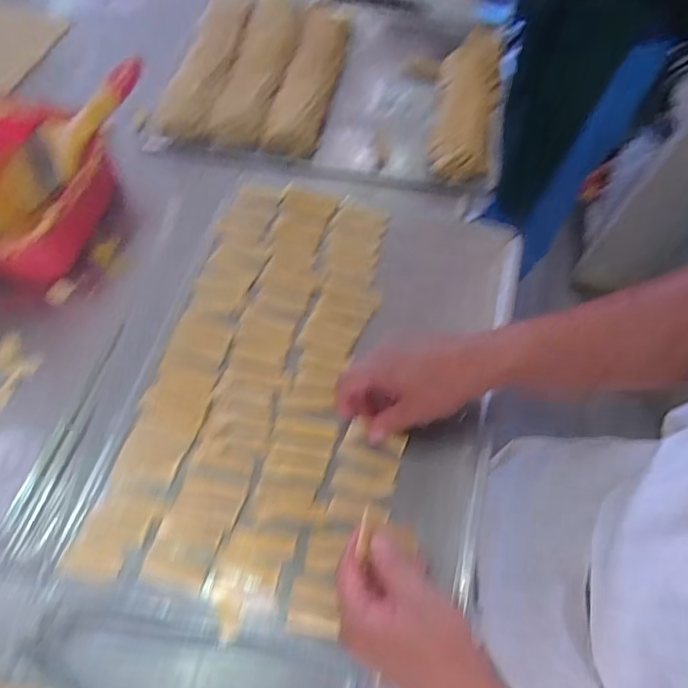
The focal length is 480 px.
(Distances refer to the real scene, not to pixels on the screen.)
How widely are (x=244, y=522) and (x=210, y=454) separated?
67 mm

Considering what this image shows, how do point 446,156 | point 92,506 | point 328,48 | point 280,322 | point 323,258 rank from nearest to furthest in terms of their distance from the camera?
point 92,506
point 280,322
point 323,258
point 446,156
point 328,48

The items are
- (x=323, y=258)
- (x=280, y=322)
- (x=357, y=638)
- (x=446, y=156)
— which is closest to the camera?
(x=357, y=638)

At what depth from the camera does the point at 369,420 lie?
0.422m

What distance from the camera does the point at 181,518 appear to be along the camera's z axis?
1.285 ft

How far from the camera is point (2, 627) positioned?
14.62 inches

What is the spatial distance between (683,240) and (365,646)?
148.7 cm

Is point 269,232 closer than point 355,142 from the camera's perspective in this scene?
Yes

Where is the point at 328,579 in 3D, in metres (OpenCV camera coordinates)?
(-0.013, 0.189, 0.364)

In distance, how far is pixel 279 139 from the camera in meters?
0.658

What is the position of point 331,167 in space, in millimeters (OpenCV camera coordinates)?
(-15, -216, 638)

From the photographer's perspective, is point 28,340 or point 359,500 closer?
point 359,500

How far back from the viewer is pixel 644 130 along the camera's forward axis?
3.747 feet

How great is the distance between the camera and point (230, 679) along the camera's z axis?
350 mm

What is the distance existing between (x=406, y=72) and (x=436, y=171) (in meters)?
0.197

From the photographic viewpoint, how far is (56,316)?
53.5 centimetres

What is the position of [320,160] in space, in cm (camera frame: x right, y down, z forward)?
(-2.9, -22.7, 64.7)

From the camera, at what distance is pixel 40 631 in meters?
0.364

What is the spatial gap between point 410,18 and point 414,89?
16.1 centimetres

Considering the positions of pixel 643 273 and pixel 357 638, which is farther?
pixel 643 273

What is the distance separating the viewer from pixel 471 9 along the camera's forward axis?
2.685ft

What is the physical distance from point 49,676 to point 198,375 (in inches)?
10.45

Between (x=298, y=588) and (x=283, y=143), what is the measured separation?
53.3 centimetres
